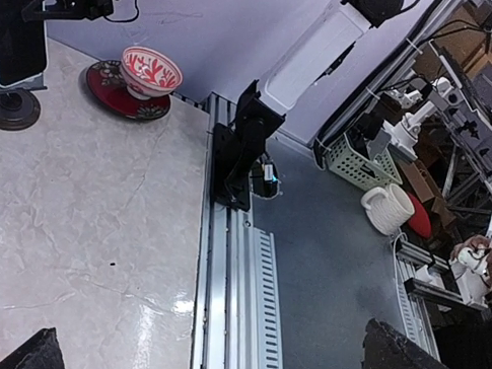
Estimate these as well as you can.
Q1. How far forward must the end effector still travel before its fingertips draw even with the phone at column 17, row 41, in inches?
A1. About 12.9 in, forward only.

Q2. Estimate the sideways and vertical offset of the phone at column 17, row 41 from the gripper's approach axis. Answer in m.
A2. It's 0.223 m to the left and 0.068 m up.

